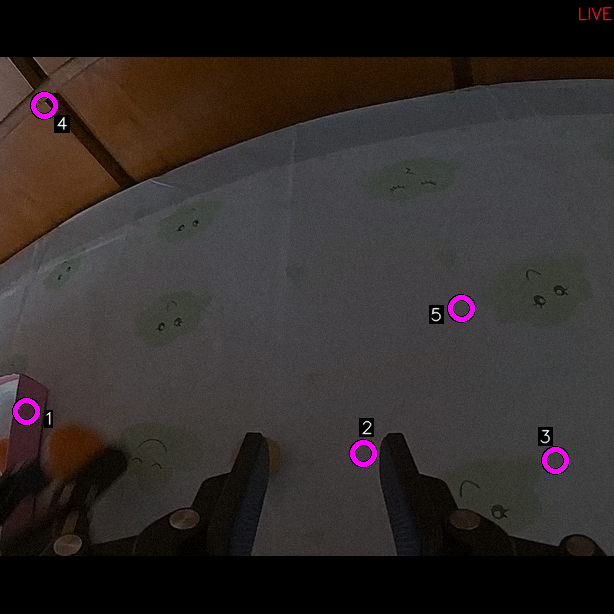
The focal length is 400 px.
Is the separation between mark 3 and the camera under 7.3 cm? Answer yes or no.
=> no
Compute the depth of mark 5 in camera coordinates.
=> about 20.1 cm
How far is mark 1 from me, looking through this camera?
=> about 25.2 cm
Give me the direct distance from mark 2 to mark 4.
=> about 45.7 cm
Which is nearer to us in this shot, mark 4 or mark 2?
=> mark 2
